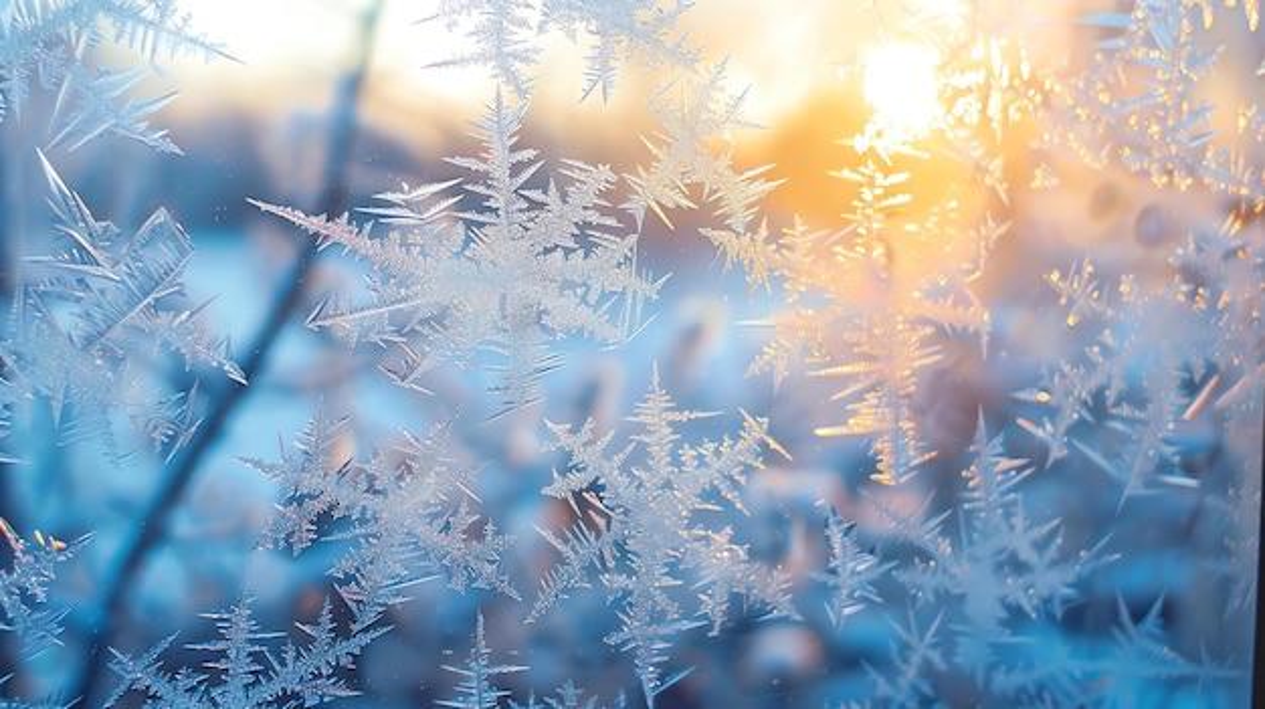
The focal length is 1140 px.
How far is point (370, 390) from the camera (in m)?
0.136
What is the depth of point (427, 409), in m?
0.137
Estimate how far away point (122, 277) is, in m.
0.132
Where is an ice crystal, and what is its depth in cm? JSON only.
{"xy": [492, 267], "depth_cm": 13.7}
